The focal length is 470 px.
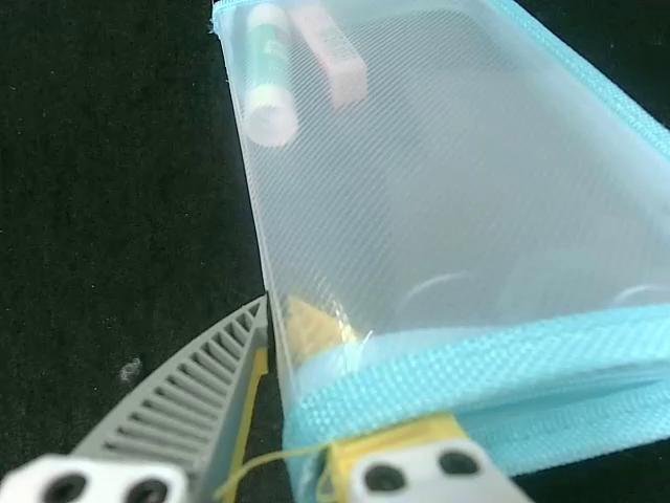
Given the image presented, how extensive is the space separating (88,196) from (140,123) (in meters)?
0.054

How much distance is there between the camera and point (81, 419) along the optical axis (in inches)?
10.54

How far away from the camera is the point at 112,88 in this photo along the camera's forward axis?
0.289 meters

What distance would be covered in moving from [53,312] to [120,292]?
0.040 m

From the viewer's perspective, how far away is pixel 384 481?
0.071 m

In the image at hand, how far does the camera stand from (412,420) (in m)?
0.081

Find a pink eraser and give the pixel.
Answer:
(333, 47)

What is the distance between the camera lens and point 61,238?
0.911 ft

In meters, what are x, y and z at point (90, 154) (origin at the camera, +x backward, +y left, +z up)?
(-0.284, 0.146, 0.058)

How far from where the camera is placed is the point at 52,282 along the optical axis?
0.905 feet

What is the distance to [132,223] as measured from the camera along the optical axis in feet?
0.918

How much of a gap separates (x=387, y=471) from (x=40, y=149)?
0.296 meters

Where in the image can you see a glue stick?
(267, 73)

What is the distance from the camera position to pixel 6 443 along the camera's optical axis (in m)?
0.263

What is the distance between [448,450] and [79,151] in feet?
0.936

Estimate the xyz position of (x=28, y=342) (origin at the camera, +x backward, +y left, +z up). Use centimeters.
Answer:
(-27.2, 17.6, -5.2)
